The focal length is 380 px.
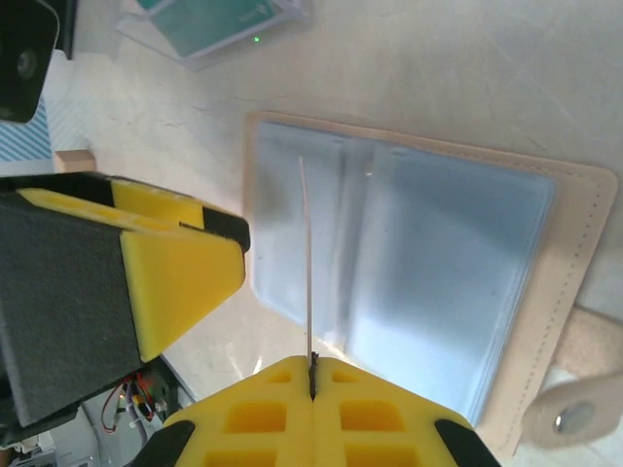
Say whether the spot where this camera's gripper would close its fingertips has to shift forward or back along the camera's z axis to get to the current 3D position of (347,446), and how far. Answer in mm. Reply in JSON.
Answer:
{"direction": "back", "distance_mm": 36}

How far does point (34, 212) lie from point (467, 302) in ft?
0.423

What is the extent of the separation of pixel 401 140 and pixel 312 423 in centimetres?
11.0

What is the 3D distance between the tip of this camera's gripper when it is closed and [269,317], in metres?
0.142

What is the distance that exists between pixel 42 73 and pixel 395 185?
5.50 inches

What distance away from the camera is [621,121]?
0.322 feet

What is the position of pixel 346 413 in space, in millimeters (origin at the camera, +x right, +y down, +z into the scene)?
(7, 33, 69)

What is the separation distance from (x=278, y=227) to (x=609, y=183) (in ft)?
0.465

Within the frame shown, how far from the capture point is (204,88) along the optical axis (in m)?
0.229

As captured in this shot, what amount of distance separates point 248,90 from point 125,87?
0.166 metres

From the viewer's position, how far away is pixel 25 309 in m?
0.093

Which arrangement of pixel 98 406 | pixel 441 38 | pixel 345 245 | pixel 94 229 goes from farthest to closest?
1. pixel 98 406
2. pixel 345 245
3. pixel 441 38
4. pixel 94 229

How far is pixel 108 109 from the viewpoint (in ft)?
1.124

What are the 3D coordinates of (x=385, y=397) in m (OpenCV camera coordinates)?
(0.014, 0.030, 0.070)

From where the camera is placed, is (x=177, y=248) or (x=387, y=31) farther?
(x=387, y=31)

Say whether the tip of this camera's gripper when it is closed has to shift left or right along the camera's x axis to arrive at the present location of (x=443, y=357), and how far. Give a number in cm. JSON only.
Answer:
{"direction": "right", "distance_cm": 4.9}

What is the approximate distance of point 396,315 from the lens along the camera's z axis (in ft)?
0.500

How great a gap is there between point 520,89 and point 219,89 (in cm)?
16.0

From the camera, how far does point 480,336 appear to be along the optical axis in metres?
0.128

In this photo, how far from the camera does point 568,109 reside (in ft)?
0.345

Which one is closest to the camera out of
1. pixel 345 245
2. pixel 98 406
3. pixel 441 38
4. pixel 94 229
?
pixel 94 229

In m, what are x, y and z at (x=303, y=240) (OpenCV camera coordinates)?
(-0.002, 0.003, 0.193)

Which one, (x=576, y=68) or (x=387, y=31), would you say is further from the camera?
(x=387, y=31)

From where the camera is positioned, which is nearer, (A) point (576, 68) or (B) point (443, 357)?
(A) point (576, 68)

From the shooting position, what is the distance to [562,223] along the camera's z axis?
0.112 metres

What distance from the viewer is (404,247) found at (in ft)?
0.476

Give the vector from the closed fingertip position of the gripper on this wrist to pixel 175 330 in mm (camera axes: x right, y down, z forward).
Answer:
(-38, -8, 13)
